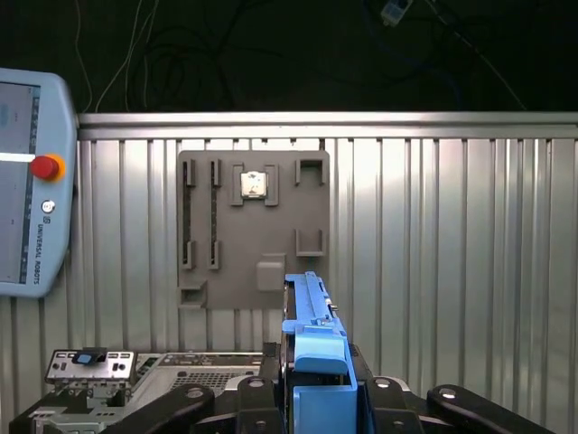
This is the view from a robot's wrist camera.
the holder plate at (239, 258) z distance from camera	49.1cm
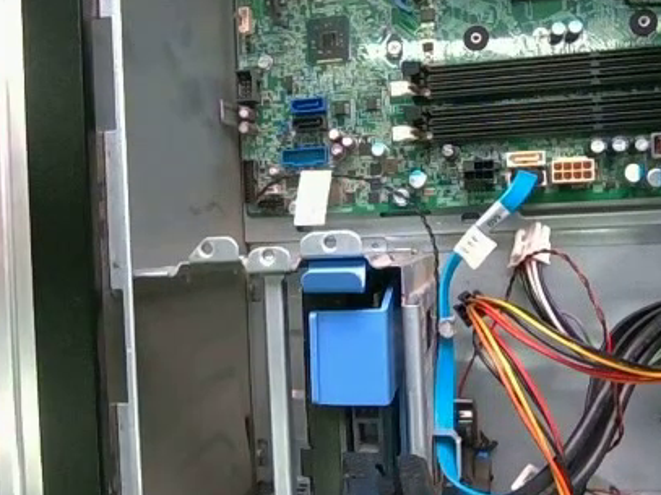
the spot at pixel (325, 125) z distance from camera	31.4cm
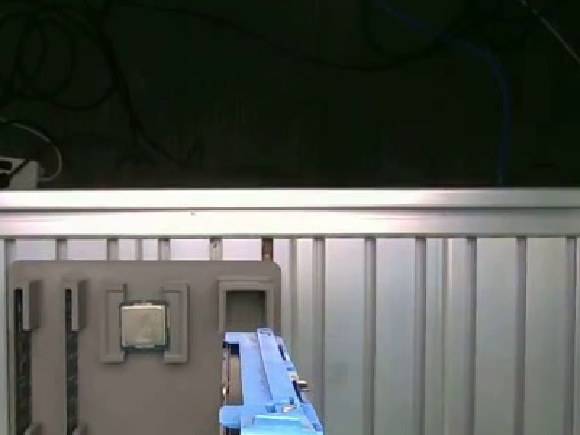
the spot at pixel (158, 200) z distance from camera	43.6cm
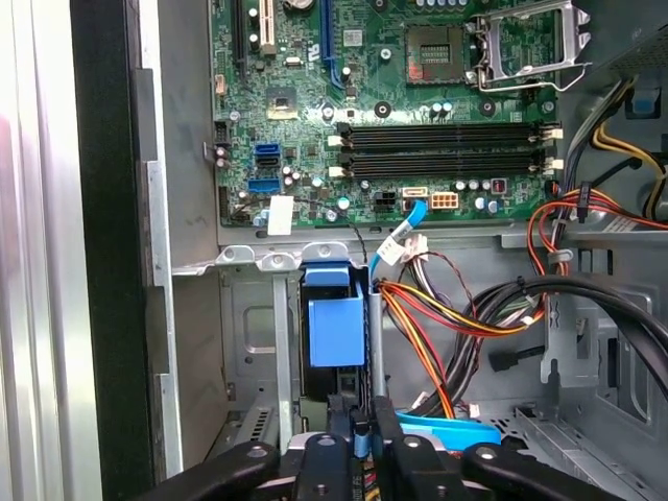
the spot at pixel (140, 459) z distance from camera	14.4cm
